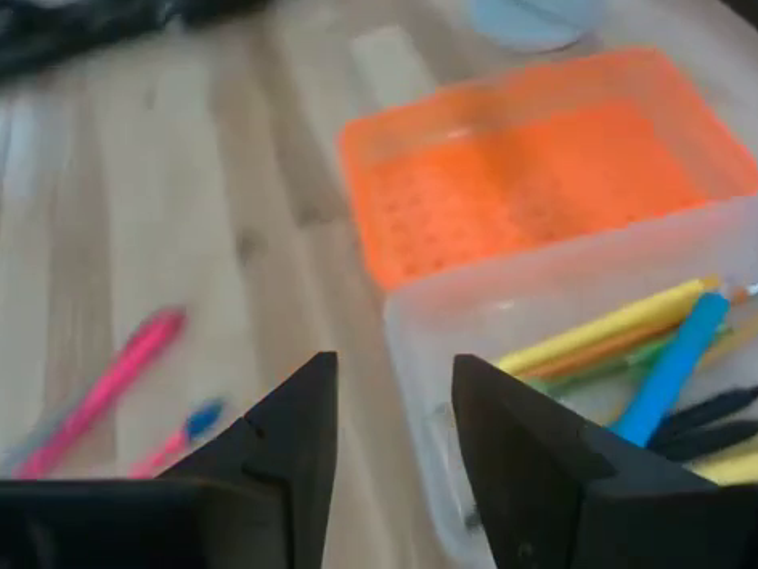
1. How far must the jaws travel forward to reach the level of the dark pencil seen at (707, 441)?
9.9 cm
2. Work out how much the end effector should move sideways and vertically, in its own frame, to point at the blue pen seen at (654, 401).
12.5 cm right / 7.4 cm down
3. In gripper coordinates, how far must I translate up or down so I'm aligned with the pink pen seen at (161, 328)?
8.2 cm down
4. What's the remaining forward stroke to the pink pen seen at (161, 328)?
19.4 cm
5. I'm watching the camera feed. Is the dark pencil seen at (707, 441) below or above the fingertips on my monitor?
below
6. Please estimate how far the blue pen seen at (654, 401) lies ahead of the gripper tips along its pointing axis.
10.2 cm
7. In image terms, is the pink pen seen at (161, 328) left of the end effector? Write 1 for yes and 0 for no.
1
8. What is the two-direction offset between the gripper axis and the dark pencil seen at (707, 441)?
15.1 cm right / 9.3 cm down
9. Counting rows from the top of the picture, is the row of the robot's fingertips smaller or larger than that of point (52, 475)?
smaller
